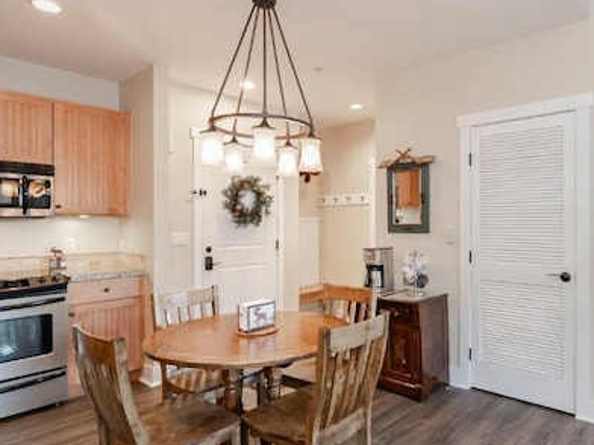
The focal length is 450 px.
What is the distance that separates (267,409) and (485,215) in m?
2.15

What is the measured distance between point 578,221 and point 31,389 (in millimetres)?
3929

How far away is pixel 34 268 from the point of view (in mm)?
4134

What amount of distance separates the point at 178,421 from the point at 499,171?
2624 millimetres

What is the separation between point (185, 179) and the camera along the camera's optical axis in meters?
4.39

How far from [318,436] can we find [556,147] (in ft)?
7.92

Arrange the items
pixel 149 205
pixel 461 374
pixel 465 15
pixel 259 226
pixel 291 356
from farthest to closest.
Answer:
1. pixel 259 226
2. pixel 149 205
3. pixel 461 374
4. pixel 465 15
5. pixel 291 356

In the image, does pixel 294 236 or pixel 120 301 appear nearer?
pixel 120 301

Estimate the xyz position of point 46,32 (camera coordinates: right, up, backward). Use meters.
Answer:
(-1.67, 1.29, -3.49)

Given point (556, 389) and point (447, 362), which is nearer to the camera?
point (556, 389)

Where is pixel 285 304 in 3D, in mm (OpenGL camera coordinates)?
(-100, -948, -5191)

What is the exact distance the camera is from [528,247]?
119 inches

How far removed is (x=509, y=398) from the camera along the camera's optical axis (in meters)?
3.11

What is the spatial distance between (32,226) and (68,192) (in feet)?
1.49

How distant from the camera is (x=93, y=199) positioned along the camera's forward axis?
13.7 ft

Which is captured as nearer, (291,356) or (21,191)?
(291,356)

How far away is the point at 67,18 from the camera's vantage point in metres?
3.23

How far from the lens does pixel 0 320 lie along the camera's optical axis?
337cm

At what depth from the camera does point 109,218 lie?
14.8 feet

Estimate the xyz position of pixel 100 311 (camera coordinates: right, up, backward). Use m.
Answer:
(-1.51, -0.71, -3.84)

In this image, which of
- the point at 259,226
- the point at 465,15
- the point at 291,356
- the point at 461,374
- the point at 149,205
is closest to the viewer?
the point at 291,356

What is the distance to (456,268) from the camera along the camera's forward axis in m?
3.43

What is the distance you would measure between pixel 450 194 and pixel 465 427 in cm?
174
